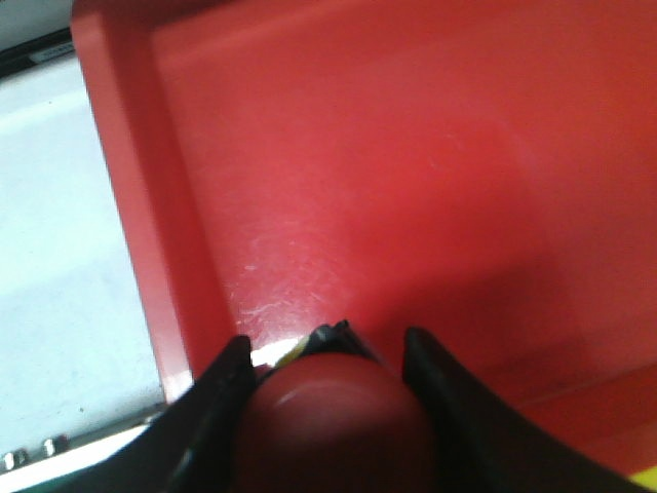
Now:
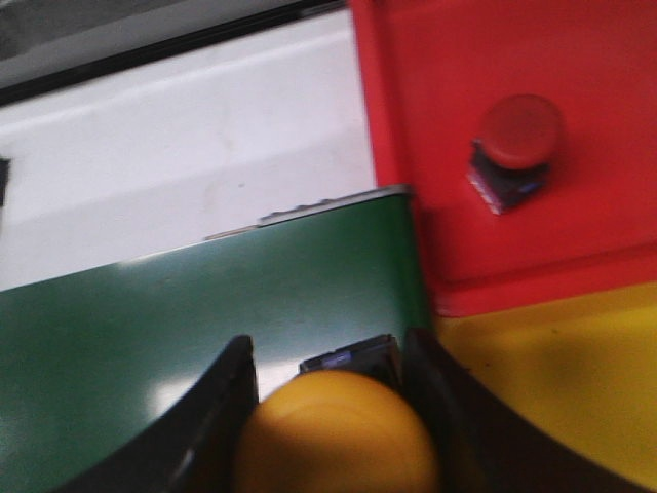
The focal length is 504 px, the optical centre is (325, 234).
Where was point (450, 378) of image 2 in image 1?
on the gripper
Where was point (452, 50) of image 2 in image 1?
[258, 108]
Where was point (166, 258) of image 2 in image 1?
out of view
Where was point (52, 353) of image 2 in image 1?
out of view
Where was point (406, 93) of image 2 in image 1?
[200, 179]
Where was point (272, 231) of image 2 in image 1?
out of view
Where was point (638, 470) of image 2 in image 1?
out of view
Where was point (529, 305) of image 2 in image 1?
out of view
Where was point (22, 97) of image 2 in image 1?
out of view
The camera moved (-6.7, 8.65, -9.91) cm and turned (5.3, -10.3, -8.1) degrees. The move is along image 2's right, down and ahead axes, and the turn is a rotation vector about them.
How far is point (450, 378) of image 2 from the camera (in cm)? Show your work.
Match in image 1: it moves with the camera, so can't triangulate
Estimated depth: about 8.9 cm
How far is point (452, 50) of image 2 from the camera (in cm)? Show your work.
Match in image 1: (258, 108)
Lens distortion: small
Without the rotation = (258, 108) rotated by (-5.3, 10.3, 8.1) degrees = (364, 155)
Parallax in y = 155 - 50 = 105 px
Pixels from centre = 155 - 234 = -79 px
Depth = (focal length * move down - pixels from centre * move ahead) / parallax = (504 * 8.65 - (-79) * (-9.91)) / 105 = (4359.6 - 782.89) / 105 = 3576.71 / 105 = 34.1 cm
